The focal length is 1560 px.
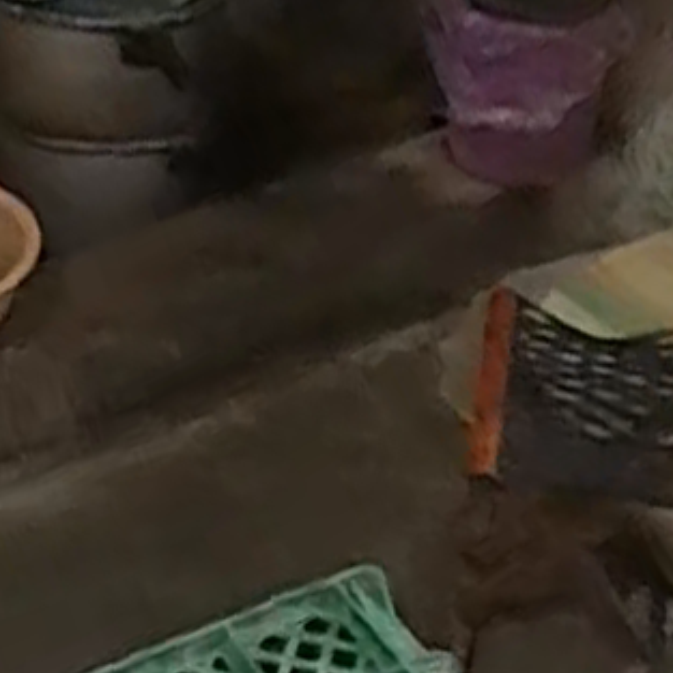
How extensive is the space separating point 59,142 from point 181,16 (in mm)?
239

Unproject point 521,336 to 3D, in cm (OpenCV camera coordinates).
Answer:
(19.7, 0.0, 166.0)

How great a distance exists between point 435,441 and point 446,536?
386 mm

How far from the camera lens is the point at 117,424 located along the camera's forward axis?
1.945 meters

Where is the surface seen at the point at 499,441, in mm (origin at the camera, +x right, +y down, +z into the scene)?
(155, 100, 1476)

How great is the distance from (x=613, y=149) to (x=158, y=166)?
658 mm

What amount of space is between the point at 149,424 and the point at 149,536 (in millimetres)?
136

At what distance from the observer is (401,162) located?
207.1 centimetres

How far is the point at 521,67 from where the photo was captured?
2.026 metres

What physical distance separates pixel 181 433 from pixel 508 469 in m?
0.547

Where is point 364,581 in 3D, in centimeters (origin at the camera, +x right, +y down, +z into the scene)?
(1.6, 14.3, 89.9)

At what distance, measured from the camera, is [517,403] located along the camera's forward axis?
5.077 feet

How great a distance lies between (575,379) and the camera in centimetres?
163.4

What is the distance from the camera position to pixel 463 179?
2.120 metres

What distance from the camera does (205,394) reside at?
80.79 inches

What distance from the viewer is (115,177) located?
217.2 centimetres

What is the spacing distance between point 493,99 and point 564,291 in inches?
10.42

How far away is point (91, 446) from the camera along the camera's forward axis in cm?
193.2
